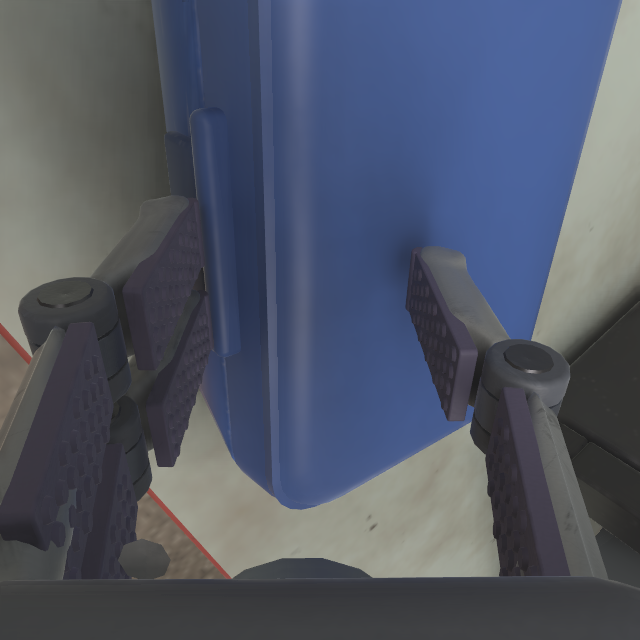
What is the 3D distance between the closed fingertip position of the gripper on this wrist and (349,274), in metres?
0.021

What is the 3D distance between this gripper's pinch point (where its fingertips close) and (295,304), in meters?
0.011

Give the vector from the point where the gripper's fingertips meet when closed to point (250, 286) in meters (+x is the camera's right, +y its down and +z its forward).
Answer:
(-0.016, -0.006, 0.014)

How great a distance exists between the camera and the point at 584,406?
39.9cm

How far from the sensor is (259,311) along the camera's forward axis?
0.487 feet

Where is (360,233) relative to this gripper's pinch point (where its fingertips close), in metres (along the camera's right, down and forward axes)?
(0.014, -0.020, 0.010)

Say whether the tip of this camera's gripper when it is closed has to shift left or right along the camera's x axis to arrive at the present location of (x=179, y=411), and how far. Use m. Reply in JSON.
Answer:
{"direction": "left", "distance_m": 0.028}

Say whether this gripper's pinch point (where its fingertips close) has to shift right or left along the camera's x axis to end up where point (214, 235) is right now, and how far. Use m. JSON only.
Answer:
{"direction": "left", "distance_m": 0.024}

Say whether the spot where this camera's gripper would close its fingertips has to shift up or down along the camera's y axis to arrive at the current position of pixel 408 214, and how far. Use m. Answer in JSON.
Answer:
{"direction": "up", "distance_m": 0.027}

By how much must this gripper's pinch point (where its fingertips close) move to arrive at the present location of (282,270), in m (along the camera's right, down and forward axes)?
(-0.006, -0.010, 0.005)

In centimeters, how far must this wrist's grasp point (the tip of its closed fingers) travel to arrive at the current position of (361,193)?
3.2

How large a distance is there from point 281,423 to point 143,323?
2.99 inches

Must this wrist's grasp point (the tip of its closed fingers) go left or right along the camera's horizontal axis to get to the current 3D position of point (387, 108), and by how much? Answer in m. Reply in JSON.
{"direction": "right", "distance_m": 0.019}

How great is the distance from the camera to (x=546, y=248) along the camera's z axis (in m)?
0.204

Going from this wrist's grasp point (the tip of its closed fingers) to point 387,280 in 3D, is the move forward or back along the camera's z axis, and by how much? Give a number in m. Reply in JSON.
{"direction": "forward", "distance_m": 0.025}

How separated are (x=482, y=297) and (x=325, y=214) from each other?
0.042 metres

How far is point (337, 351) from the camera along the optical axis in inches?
6.24

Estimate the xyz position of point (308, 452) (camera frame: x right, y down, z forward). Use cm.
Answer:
(-0.4, 4.2, 17.2)

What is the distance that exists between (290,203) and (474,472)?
37.2cm

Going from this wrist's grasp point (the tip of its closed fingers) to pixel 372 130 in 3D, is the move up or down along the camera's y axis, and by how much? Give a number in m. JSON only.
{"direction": "up", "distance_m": 0.043}
